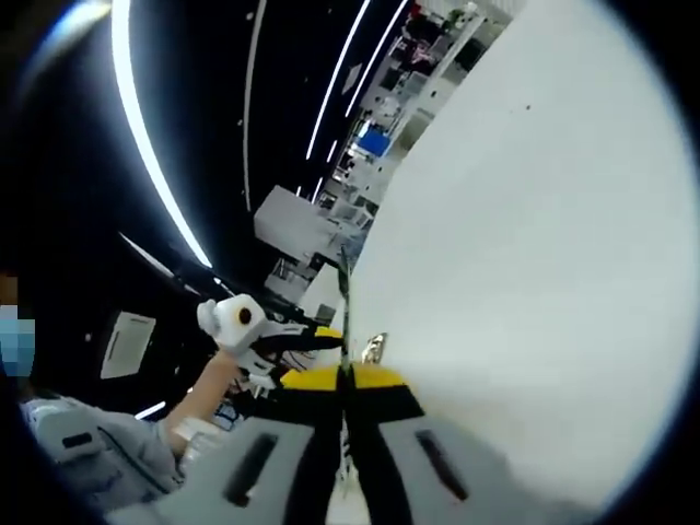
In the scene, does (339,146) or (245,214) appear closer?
(245,214)

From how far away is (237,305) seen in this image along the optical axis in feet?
0.899

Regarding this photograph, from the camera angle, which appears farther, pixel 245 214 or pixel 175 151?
pixel 245 214

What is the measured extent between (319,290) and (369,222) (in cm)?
181.0

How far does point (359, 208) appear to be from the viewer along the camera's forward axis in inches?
136.24

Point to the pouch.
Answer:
(343, 295)

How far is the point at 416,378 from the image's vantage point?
7.92 inches

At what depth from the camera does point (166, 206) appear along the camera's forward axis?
5.907 ft

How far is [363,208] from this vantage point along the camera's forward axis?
3.427 metres

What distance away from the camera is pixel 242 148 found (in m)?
3.014

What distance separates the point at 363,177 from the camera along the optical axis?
9.670 feet

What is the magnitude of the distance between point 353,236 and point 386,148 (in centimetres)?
172.3

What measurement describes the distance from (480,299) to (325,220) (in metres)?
4.336

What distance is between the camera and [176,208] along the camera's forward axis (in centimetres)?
197.4

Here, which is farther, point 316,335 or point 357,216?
point 357,216

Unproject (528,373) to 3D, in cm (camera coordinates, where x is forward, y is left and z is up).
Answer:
(9.6, -11.0, -6.9)

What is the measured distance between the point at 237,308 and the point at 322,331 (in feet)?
0.382

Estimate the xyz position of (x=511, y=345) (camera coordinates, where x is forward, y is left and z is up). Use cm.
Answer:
(12.1, -11.1, -5.8)
